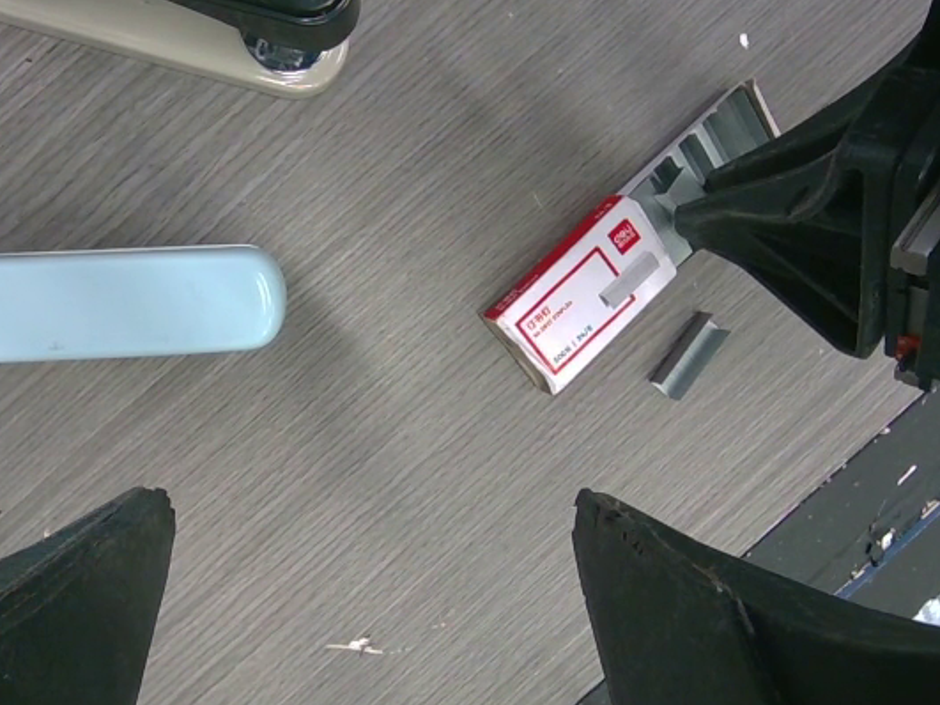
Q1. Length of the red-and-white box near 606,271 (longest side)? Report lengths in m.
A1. It measures roughly 0.070 m.

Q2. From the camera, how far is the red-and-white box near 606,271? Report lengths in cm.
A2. I'd estimate 25.7 cm.

